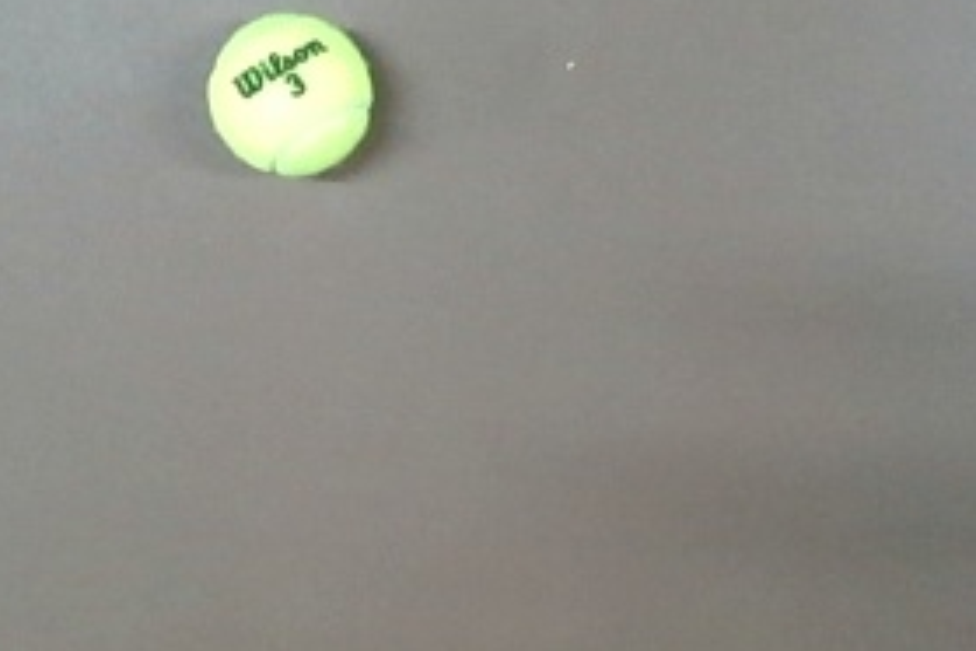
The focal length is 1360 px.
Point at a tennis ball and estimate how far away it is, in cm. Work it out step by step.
Pixel: (292, 82)
Opposite edges: (208, 96), (372, 96)
Size in the image = 372 − 208 = 164 px
True size ≈ 6.8 cm
Depth = focal length × true size ÷ size in the image = 1360 × 6.8 ÷ 164 = 56.4 cm
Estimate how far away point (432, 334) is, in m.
0.63
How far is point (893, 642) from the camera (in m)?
0.65
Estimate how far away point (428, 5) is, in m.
0.61
